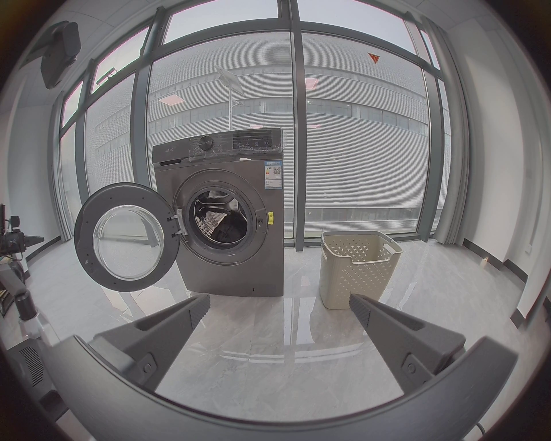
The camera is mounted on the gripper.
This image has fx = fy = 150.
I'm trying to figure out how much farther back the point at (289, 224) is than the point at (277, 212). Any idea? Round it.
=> Approx. 71cm.
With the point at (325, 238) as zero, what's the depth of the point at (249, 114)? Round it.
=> Approx. 24cm.
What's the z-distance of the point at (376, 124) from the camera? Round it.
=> Approx. 97cm.
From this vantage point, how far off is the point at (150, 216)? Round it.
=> Approx. 50cm.
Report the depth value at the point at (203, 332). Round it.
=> Approx. 55cm.
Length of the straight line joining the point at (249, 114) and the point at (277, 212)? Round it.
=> Approx. 93cm.
